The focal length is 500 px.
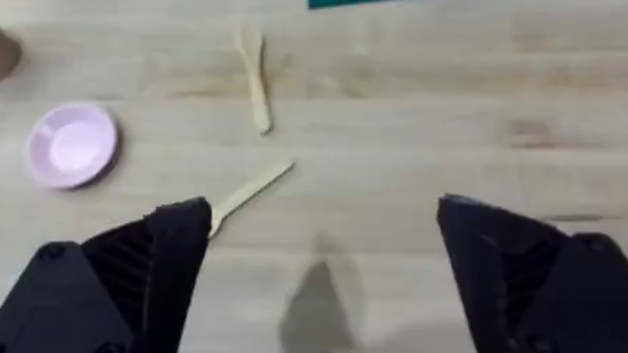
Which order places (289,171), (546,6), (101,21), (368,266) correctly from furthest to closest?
(101,21)
(546,6)
(289,171)
(368,266)

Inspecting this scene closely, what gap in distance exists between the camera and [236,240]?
40.2 cm

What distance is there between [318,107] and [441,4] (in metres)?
0.152

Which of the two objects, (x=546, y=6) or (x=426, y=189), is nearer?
(x=426, y=189)

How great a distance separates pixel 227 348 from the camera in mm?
377

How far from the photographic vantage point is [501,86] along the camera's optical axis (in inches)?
16.69

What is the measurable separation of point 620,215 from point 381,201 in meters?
0.182

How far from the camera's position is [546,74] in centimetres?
42.4

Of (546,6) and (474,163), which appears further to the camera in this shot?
(546,6)

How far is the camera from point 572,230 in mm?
381

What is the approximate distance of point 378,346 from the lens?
1.202ft

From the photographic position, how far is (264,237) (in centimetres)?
40.0

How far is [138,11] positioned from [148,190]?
18.5 cm

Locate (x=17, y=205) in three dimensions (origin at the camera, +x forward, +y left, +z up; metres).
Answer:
(0.430, 0.253, -0.025)

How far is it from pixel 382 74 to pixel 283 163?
0.387 feet

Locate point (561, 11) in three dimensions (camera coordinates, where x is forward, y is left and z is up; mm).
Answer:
(444, -222, 148)

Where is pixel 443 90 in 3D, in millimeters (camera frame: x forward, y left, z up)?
(428, -112, 74)

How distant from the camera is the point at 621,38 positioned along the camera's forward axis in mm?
430

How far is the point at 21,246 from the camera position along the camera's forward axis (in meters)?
0.417

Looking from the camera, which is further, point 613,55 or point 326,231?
point 613,55

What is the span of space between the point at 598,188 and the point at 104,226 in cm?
39.8

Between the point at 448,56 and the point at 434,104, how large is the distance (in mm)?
49

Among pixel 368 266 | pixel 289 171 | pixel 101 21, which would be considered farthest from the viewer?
pixel 101 21
